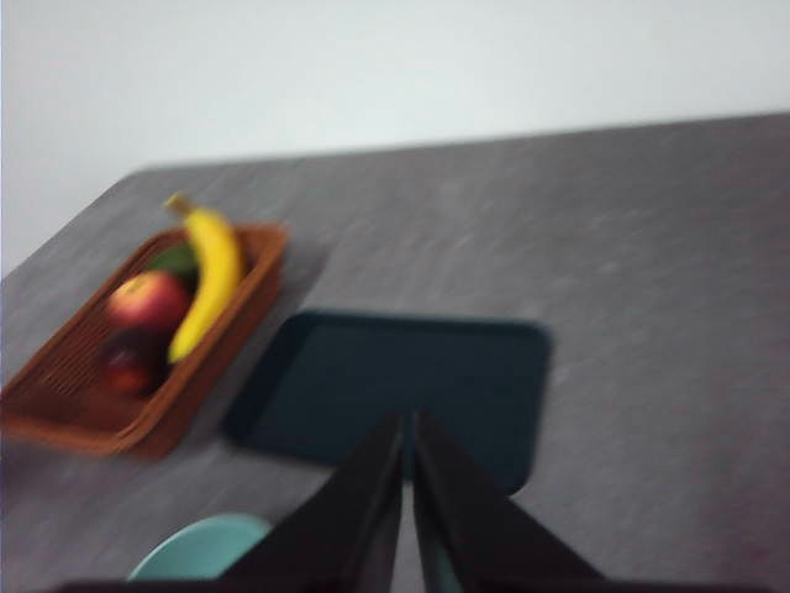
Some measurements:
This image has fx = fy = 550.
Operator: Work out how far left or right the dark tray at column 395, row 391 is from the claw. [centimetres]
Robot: left: 0.8
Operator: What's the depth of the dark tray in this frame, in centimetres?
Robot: 47.1
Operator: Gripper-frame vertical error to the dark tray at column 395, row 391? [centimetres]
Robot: down: 17.4
